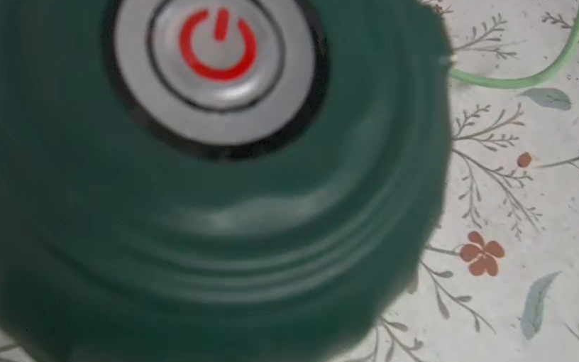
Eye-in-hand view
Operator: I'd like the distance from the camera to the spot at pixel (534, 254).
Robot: about 7.9 in
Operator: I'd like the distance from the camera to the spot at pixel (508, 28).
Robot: about 9.2 in
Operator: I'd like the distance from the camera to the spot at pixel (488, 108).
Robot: about 8.5 in
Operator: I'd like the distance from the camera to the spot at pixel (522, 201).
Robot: about 8.1 in
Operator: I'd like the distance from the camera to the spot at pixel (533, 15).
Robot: about 9.5 in
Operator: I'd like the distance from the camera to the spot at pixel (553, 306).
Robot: about 7.7 in
